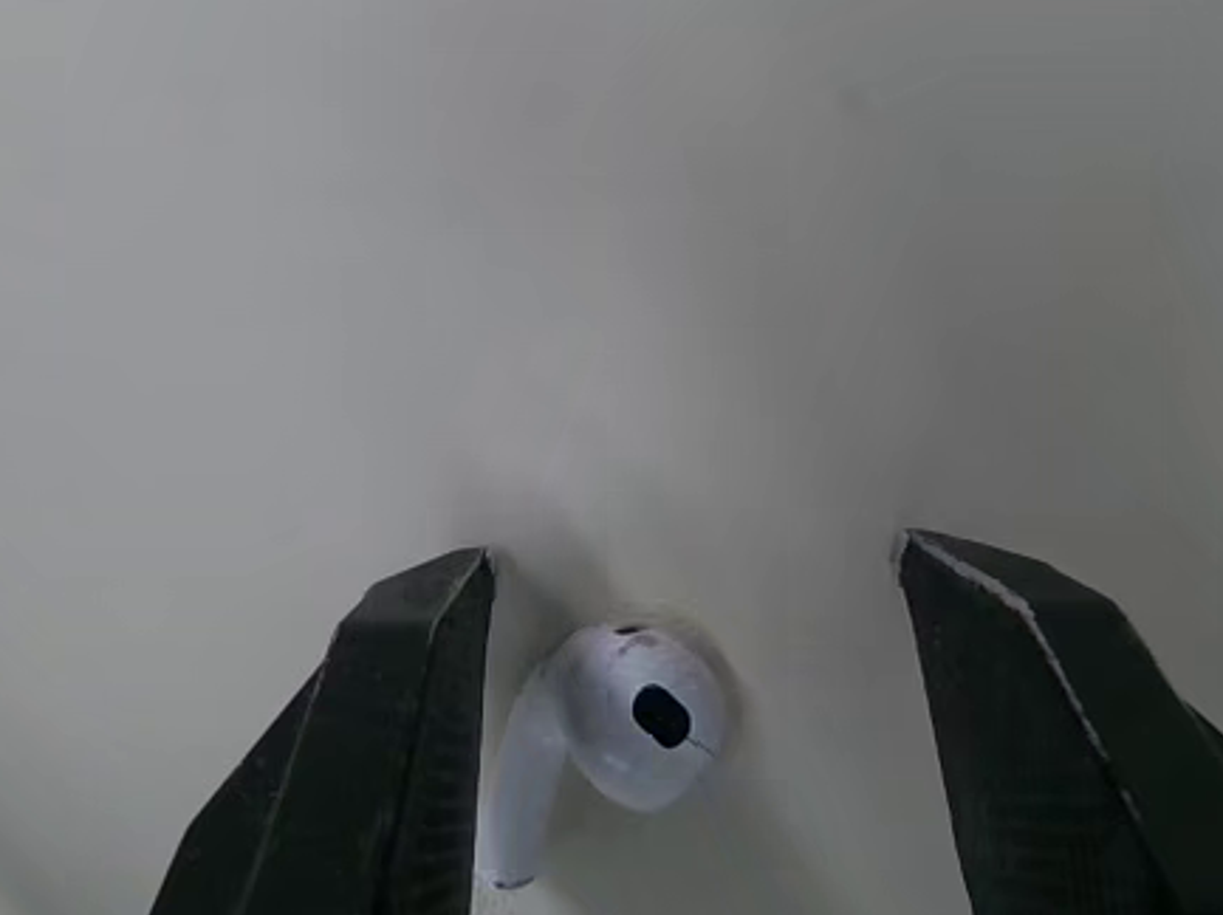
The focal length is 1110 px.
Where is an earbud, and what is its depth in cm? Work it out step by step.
Location: (619, 724)
Edges: (539, 661), (620, 807)
Span in the image = √((620 - 539)² + (807 - 661)²) = 167 px
Actual span ≈ 1.6 cm
Distance from the camera = focal length · actual span / span in the image = 1110 · 1.6 / 167 = 10.6 cm
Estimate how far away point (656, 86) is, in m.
0.093
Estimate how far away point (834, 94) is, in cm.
9.1
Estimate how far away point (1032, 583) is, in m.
0.083
